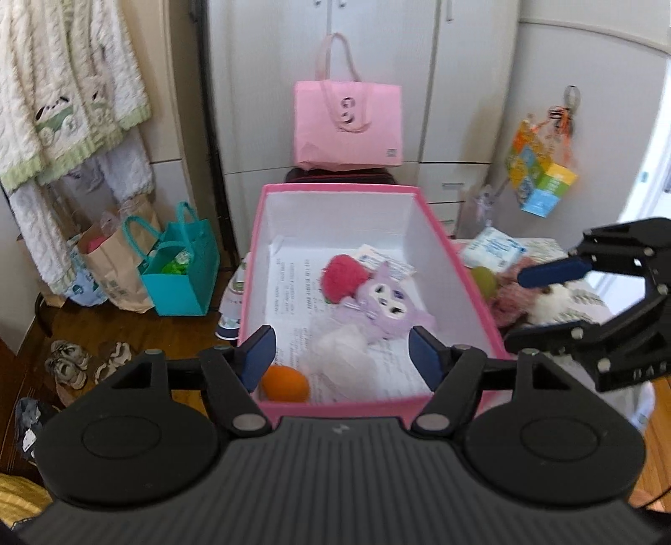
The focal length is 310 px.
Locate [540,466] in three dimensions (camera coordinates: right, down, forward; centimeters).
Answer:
(3.9, 4.0, 4.0)

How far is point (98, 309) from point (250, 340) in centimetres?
143.8

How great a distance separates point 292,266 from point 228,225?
33.10 inches

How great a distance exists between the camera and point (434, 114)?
980mm

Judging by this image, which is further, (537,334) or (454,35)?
(454,35)

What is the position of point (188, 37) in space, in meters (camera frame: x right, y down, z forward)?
(-0.540, -0.798, 0.819)

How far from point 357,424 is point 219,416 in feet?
0.101

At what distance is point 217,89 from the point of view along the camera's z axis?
2.584ft

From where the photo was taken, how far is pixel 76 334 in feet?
3.163

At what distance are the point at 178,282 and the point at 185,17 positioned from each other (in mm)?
924

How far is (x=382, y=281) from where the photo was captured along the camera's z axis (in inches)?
14.39

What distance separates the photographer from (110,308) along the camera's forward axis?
1110 mm

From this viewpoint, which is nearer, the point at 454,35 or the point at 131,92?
the point at 131,92

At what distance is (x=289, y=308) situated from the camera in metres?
0.371

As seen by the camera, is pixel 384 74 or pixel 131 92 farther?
pixel 384 74

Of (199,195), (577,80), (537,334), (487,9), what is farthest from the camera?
(199,195)

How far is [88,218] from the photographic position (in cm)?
104.5

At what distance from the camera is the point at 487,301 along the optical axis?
0.379m

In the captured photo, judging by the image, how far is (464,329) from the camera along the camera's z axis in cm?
27.9

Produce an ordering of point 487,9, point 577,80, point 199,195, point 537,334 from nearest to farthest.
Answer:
1. point 537,334
2. point 577,80
3. point 487,9
4. point 199,195

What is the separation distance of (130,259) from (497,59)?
1442 mm

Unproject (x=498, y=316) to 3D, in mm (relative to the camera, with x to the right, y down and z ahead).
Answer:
(203, 73, 354)

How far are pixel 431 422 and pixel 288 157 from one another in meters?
1.018
